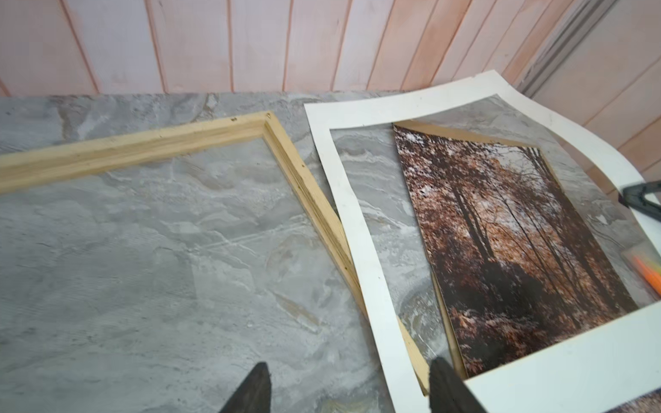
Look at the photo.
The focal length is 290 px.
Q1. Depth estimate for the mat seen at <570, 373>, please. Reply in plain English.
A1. It's about 222 mm away.

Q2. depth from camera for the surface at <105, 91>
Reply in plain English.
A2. Somewhere near 341 mm.

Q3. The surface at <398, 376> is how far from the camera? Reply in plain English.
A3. Estimated at 242 mm.

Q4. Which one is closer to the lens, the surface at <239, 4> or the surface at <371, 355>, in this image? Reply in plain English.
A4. The surface at <371, 355> is nearer the lens.

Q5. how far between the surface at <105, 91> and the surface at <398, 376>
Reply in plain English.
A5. That's roughly 414 mm.

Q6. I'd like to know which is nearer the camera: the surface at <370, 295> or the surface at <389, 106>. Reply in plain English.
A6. The surface at <370, 295> is nearer the lens.

